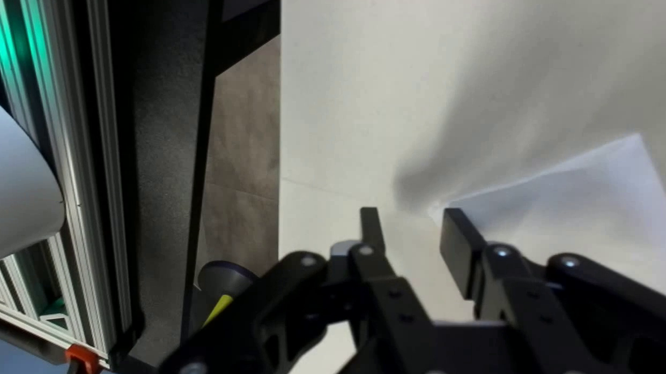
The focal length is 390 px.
Input: Where in the image do you see the thin white napkin, and how far from the camera (in meters)?
Output: column 560, row 220, 0.164 metres
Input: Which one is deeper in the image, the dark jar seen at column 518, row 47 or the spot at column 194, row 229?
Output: Not in view
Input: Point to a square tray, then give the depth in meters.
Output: Not found
Input: Can you tell me which is farther away, the spot at column 454, row 114 or the spot at column 497, row 27?
Output: spot at column 454, row 114
